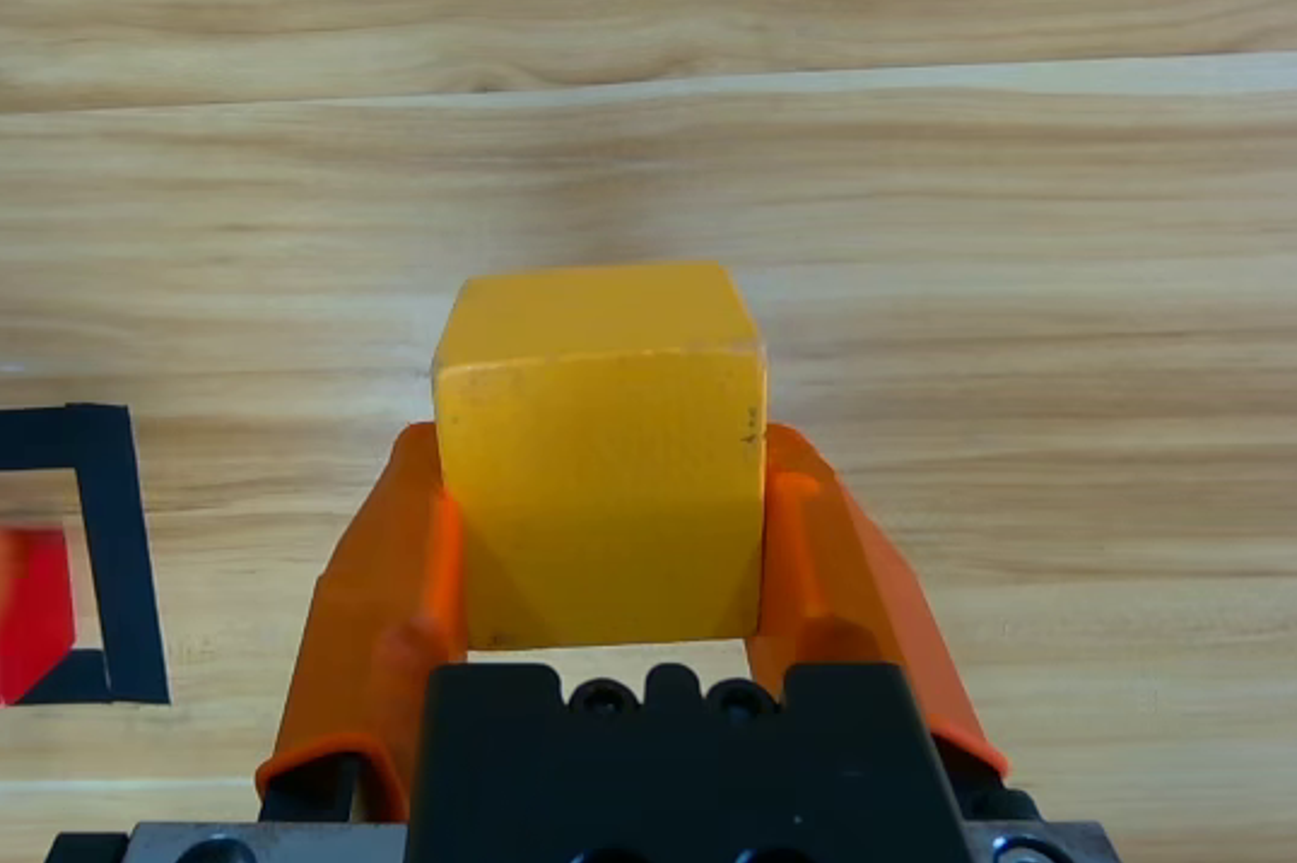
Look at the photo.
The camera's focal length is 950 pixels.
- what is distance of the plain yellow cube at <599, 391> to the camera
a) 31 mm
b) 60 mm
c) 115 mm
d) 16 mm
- c
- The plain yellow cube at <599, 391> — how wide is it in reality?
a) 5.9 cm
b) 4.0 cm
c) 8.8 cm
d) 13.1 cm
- b
